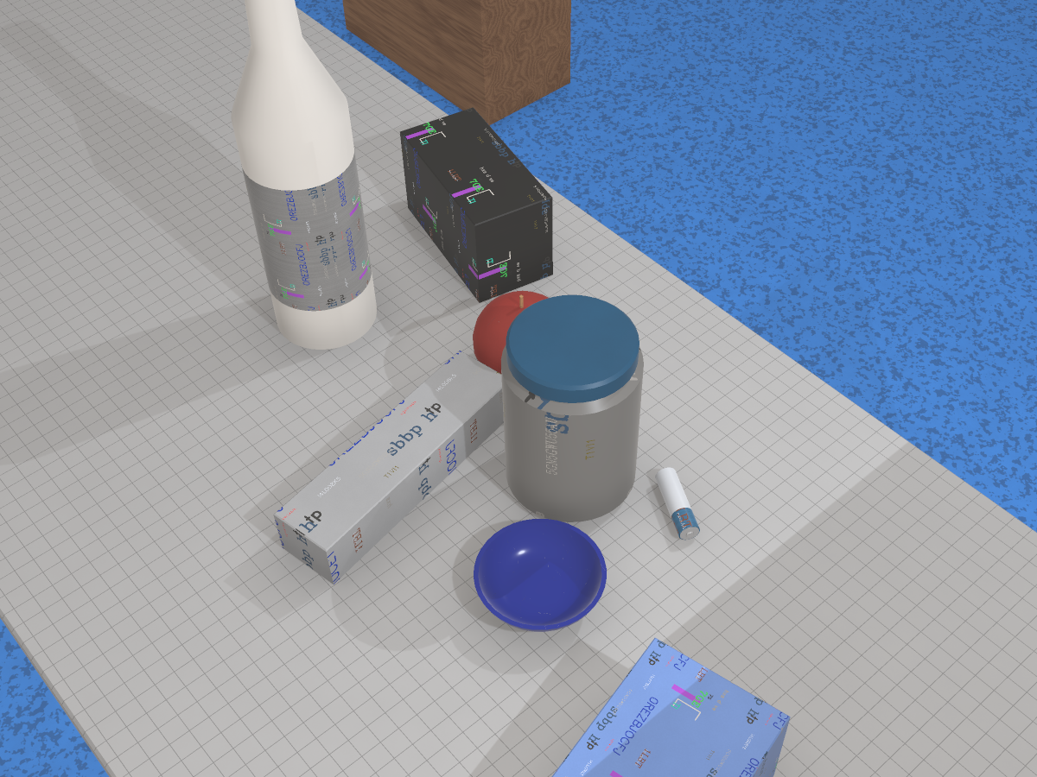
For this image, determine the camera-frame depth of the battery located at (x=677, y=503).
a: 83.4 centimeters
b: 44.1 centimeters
a
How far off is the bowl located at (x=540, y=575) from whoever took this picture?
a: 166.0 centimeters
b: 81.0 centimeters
b
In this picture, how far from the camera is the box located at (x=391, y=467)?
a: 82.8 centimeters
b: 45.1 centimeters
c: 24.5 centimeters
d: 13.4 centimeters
a
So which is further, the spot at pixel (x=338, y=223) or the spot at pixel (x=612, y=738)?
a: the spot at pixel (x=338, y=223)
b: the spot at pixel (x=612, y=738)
a
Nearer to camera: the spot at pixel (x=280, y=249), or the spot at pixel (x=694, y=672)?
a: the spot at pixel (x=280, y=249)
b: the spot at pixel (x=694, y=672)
b
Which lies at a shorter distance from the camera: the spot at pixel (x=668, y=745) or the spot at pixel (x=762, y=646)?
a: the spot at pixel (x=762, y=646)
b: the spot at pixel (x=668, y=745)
b
